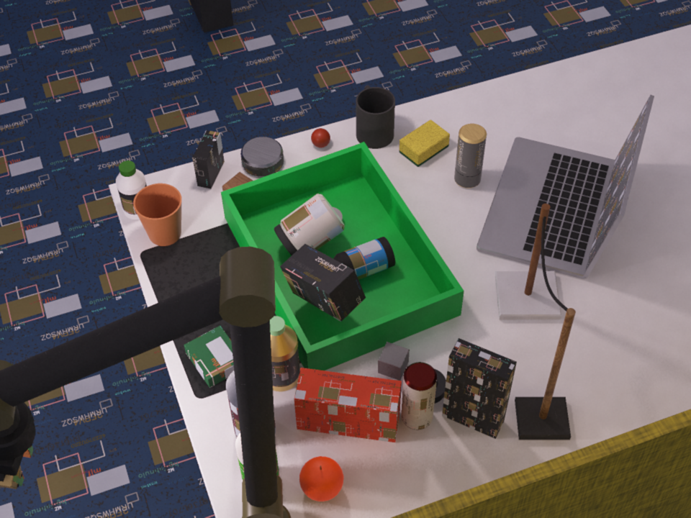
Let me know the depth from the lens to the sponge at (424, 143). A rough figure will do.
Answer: 2.1 m.
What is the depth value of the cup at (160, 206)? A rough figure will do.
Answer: 2.0 m.
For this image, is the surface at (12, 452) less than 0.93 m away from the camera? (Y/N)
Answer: N.
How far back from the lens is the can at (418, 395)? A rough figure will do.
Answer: 1.7 m.
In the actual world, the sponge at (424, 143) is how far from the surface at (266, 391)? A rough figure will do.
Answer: 0.9 m.
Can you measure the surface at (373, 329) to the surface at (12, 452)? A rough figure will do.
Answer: 0.7 m.
